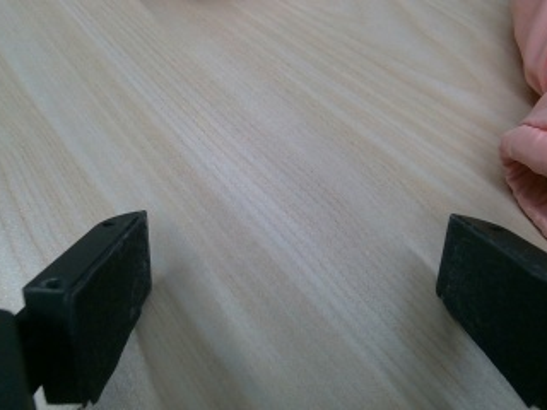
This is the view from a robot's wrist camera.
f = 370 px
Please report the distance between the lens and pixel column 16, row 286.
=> 100 millimeters, roughly.
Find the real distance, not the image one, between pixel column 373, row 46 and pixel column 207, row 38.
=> Just about 68 millimeters.
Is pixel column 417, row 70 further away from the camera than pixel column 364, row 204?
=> yes
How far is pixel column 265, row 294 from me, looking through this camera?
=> Around 102 millimeters.
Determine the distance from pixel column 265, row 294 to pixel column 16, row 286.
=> 70 millimeters
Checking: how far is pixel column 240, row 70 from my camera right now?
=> 144 millimeters from the camera.
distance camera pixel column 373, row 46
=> Somewhere near 153 millimeters.
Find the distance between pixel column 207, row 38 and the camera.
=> The depth is 153 millimeters.
